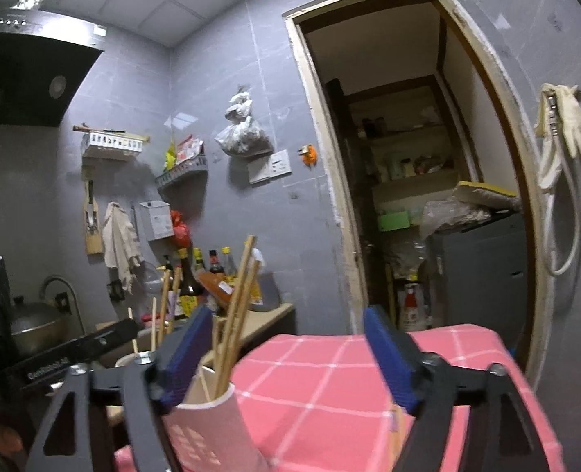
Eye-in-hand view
how far apart the pink checked cloth near (328, 398) and the point at (475, 207)
(in mm)
roughly 1163 mm
Check which of the pink checked cloth near (328, 398) and the point at (288, 348) is farther from the camera.
the point at (288, 348)
Is the point at (374, 431) nearer to the point the photo was taken from than the point at (121, 70)? (yes/no)
yes
